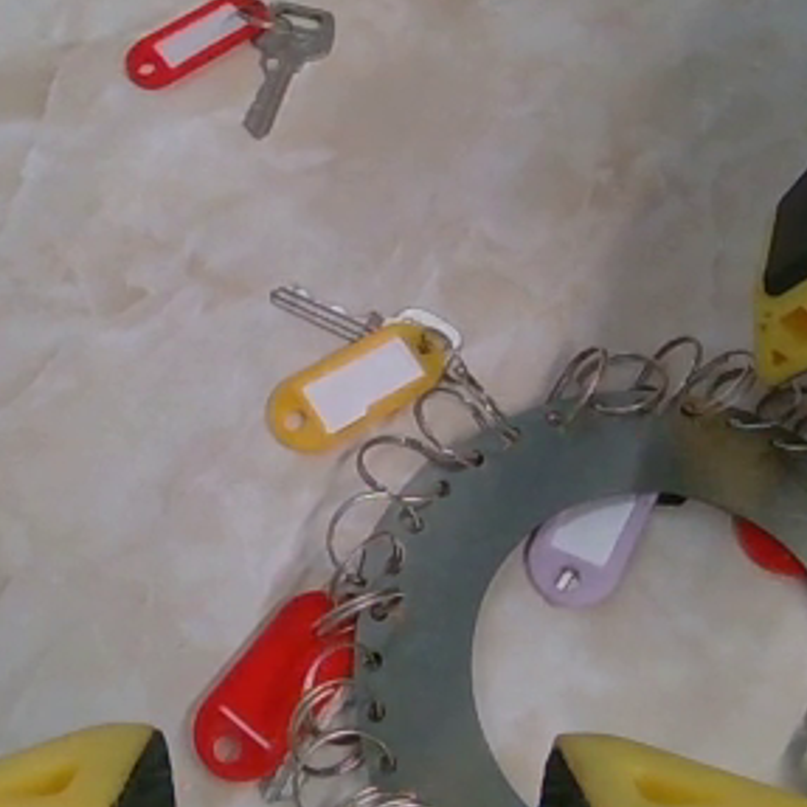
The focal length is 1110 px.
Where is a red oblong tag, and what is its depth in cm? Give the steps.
Position in the image: (243, 715)
Edge pixels: (211, 769), (316, 633)
Size in pixels = √((316 − 211)² + (769 − 633)²) = 172 px
Real size ≈ 3.8 cm
Distance = focal length × real size / size in pixels = 1110 × 3.8 / 172 = 24.5 cm
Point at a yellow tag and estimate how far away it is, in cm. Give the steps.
Position in the image: (381, 372)
Edge pixels: (274, 430), (443, 341)
Size in pixels = √((443 − 274)² + (430 − 341)²) = 191 px
Real size ≈ 5.1 cm
Distance = focal length × real size / size in pixels = 1110 × 5.1 / 191 = 29.6 cm
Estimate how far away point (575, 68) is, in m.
0.340
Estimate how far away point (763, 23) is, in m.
0.346
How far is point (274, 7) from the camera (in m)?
0.353
